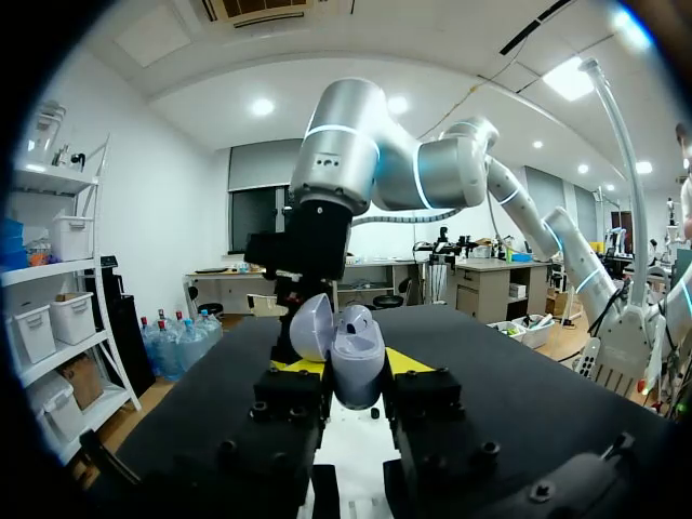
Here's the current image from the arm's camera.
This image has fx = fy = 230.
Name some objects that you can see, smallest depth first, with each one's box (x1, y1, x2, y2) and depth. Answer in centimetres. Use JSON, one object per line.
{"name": "clear plastic water bottle", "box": [177, 319, 209, 372], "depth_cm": 123.1}
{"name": "clear plastic water bottle", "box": [170, 310, 185, 338], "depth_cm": 129.5}
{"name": "white storage bin", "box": [511, 315, 555, 349], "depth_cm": 134.2}
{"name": "clear plastic water bottle", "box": [196, 310, 223, 349], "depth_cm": 147.1}
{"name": "white storage bin", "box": [488, 321, 525, 343], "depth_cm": 159.0}

